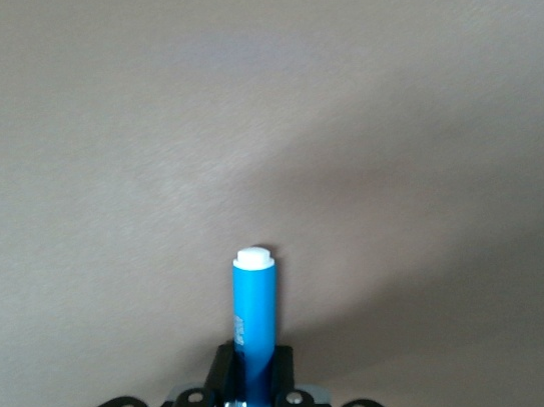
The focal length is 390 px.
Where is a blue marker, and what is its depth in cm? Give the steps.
Location: (254, 270)
Edge pixels: (236, 357), (270, 357)
Size in pixels = 270 − 236 = 34 px
Actual size ≈ 1.3 cm
Depth = focal length × actual size / size in pixels = 390 × 1.3 / 34 = 14.9 cm
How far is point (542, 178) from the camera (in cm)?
13.7
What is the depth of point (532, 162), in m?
0.137
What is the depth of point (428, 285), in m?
0.147
